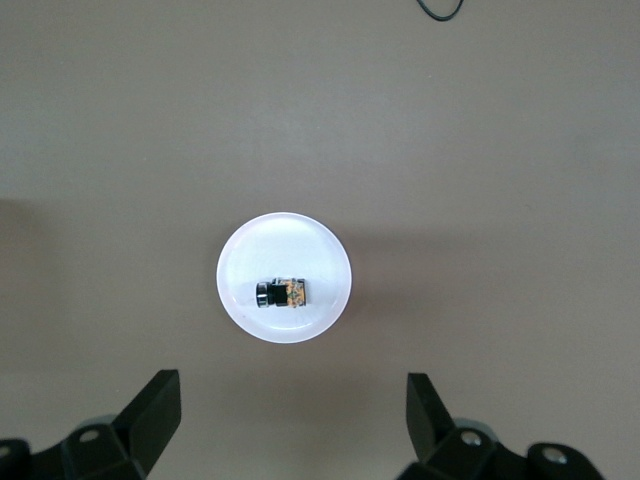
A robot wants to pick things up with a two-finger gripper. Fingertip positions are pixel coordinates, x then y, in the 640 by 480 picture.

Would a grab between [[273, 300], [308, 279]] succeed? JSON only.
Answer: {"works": false, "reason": "finger_hits_object"}

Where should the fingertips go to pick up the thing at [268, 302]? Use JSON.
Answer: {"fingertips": [[282, 271], [283, 308]]}

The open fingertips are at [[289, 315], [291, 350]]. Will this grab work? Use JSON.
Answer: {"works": true}

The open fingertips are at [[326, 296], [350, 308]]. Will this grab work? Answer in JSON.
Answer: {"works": true}

